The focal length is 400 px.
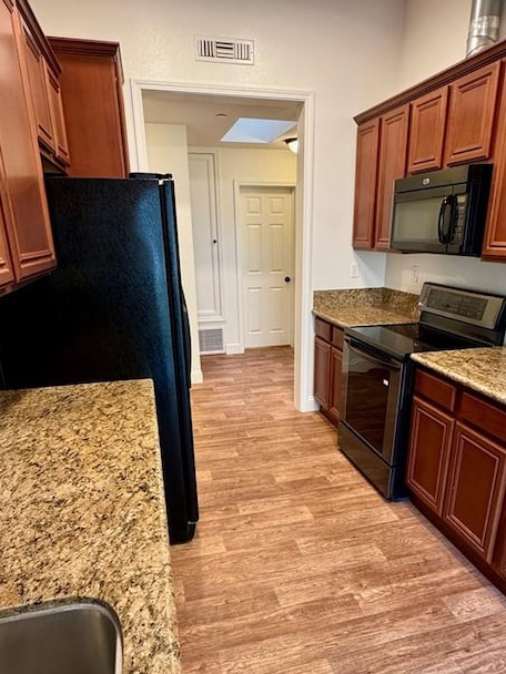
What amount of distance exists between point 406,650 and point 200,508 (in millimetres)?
1274

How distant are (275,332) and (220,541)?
361 cm

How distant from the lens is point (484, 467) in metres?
1.75

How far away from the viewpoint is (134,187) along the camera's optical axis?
5.57 ft

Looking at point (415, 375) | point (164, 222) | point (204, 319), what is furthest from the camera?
point (204, 319)

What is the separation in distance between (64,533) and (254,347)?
4629 mm

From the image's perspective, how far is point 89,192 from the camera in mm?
1666

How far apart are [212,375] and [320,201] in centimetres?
231

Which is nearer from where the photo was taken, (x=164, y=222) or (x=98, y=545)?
(x=98, y=545)

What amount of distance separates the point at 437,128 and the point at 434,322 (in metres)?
1.19

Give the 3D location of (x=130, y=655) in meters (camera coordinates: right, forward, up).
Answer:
(-0.20, 0.66, -0.51)

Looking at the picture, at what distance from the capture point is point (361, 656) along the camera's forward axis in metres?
1.57

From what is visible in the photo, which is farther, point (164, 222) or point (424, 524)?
point (424, 524)

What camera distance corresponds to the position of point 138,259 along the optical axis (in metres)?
1.75

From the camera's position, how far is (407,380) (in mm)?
2161

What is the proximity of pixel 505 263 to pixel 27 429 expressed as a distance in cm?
231

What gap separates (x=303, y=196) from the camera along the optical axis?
3.13 metres

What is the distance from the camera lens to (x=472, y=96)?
81.3 inches

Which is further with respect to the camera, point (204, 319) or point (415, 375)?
point (204, 319)

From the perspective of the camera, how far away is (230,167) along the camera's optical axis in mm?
4823

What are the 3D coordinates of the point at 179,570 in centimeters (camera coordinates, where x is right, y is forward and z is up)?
(-36, 199, -114)

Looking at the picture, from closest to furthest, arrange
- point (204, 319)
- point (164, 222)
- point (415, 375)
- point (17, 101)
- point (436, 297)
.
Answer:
point (17, 101) < point (164, 222) < point (415, 375) < point (436, 297) < point (204, 319)

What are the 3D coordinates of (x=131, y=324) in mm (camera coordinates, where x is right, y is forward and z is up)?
(-535, 1811, 58)
